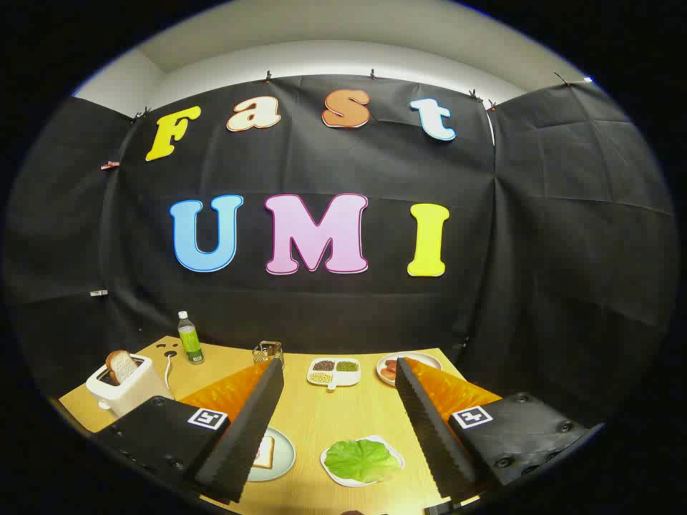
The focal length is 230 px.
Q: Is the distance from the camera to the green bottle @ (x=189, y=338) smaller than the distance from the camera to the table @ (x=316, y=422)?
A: No.
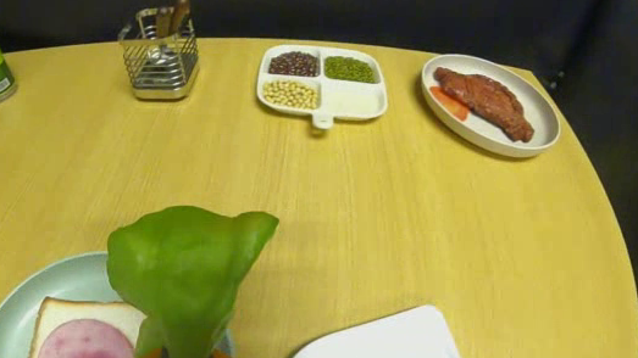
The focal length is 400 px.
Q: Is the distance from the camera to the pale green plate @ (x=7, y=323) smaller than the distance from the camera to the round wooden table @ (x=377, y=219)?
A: Yes.
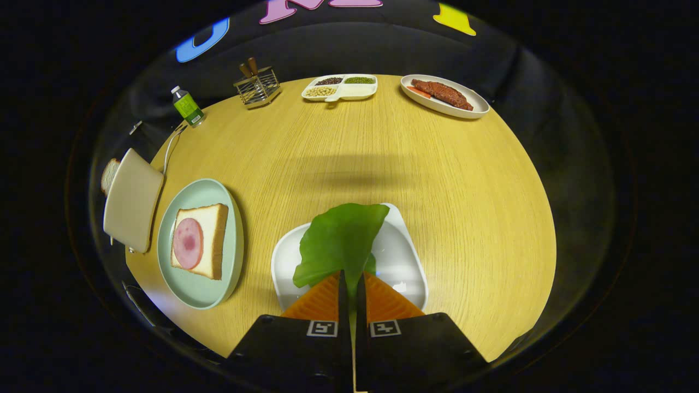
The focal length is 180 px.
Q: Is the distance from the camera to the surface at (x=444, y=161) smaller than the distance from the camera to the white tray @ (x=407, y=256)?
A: No.
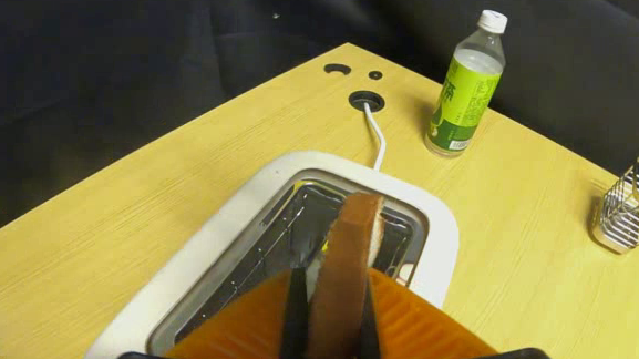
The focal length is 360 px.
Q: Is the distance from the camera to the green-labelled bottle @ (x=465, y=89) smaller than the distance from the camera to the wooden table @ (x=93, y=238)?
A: No.
